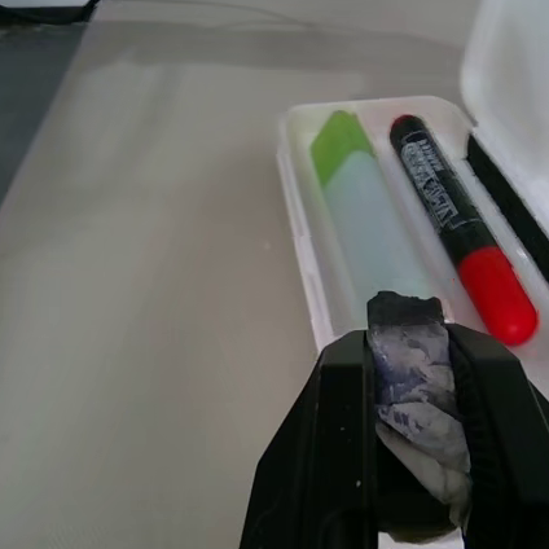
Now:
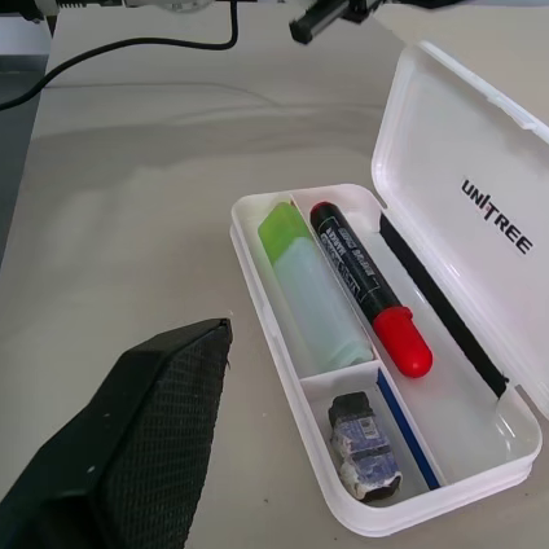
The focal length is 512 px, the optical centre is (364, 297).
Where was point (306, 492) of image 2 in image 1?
hidden
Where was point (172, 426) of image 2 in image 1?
on the gripper
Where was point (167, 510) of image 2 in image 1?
on the gripper
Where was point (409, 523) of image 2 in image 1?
hidden
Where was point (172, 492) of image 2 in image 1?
on the gripper
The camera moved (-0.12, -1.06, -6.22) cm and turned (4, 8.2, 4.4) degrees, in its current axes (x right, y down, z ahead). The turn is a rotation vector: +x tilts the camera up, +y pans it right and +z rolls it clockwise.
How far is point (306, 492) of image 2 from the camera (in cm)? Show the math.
Same point in image 1: hidden, so can't triangulate
Depth: about 18.9 cm
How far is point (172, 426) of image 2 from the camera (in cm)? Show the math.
Same point in image 1: it moves with the camera, so can't triangulate
Depth: about 7.2 cm
